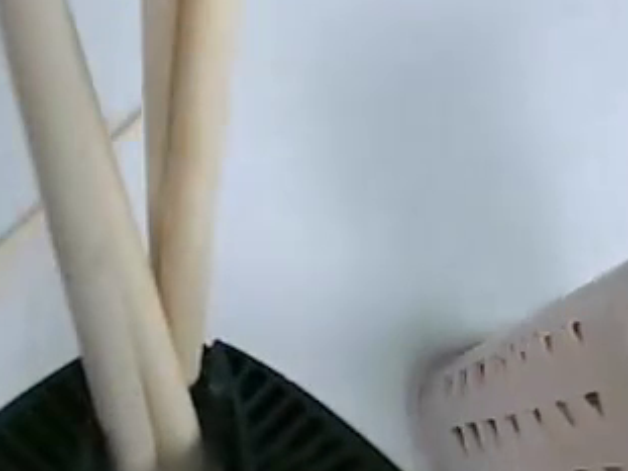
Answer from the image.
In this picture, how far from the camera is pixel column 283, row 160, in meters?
0.343 meters
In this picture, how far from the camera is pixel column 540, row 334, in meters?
0.216 meters
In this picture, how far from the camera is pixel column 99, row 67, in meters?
0.343 meters
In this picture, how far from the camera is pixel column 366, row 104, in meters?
0.355 meters
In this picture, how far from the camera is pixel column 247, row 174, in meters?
0.340 meters
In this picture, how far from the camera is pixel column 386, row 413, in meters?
0.321 meters
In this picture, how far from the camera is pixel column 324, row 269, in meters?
0.333 meters
